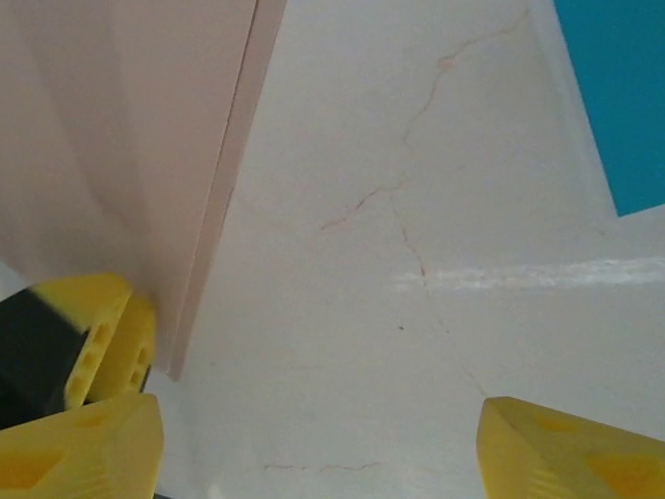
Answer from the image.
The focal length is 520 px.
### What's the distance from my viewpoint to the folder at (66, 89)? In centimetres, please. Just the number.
24.6

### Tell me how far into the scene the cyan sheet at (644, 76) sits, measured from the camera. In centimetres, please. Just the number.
13.2

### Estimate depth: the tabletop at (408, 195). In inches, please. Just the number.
7.2

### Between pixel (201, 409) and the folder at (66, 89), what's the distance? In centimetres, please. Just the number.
20.7

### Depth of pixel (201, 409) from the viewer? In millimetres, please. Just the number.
333

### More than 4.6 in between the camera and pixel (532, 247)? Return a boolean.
True

